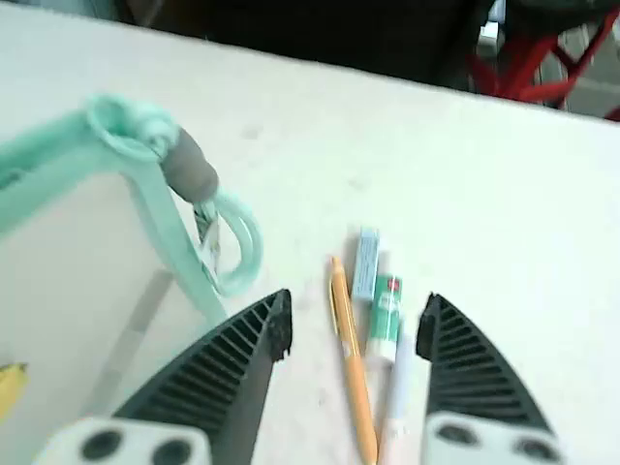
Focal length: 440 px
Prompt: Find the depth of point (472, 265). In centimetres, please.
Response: 34.1 centimetres

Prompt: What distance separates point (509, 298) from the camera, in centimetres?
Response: 33.1 centimetres

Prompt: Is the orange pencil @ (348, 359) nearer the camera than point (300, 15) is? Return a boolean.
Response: True

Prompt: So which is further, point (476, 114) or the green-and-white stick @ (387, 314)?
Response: Point (476, 114)

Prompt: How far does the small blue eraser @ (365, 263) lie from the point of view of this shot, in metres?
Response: 0.317 metres

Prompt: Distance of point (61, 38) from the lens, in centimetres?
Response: 40.1 centimetres

